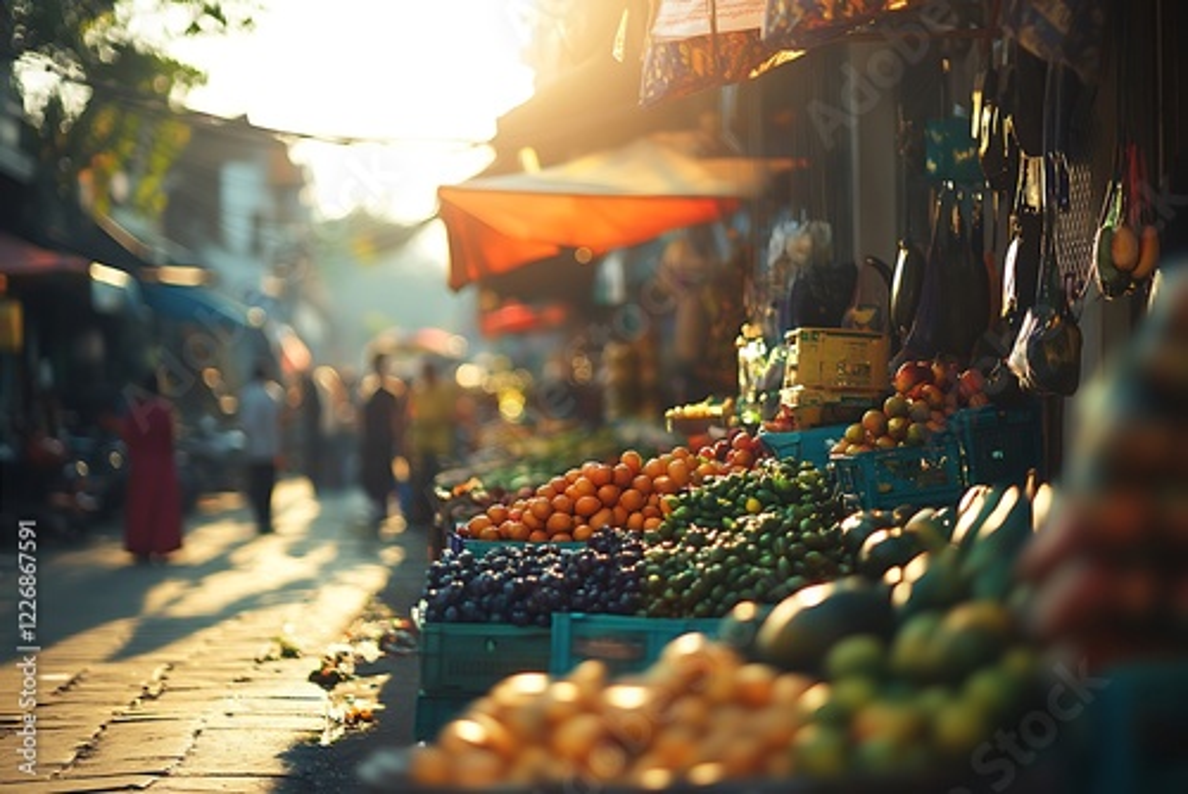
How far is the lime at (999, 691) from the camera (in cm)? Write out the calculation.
Opposite edges: (969, 677), (1017, 708)
True span ≈ 12.7 cm
Span in the image = sqrt((1017 - 969)^2 + (708 - 677)^2) = 57 px
Focal length ≈ 1910 px
Distance = focal length * true span / span in the image = 1910 * 12.7 / 57 = 425.6 cm
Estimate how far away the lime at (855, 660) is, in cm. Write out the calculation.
Opposite edges: (825, 658), (884, 658)
True span ≈ 13.8 cm
Span in the image = 884 - 825 = 59 px
Distance = focal length * true span / span in the image = 1910 * 13.8 / 59 = 446.7 cm
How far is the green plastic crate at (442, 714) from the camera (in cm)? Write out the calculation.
Opposite edges: (416, 696), (478, 696)
True span ≈ 24.1 cm
Span in the image = 478 - 416 = 62 px
Distance = focal length * true span / span in the image = 1910 * 24.1 / 62 = 742.4 cm
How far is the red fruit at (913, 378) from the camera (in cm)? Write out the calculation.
Opposite edges: (893, 378), (933, 378)
True span ≈ 18.4 cm
Span in the image = 933 - 893 = 40 px
Distance = focal length * true span / span in the image = 1910 * 18.4 / 40 = 878.6 cm
